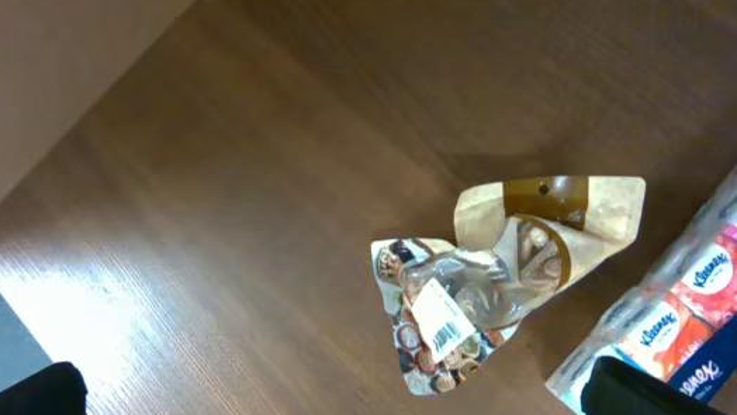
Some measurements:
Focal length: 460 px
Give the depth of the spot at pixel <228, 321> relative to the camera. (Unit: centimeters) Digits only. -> 41.3
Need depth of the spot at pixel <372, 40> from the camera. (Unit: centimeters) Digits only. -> 46.1
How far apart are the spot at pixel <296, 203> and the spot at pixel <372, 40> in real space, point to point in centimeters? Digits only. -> 18.0
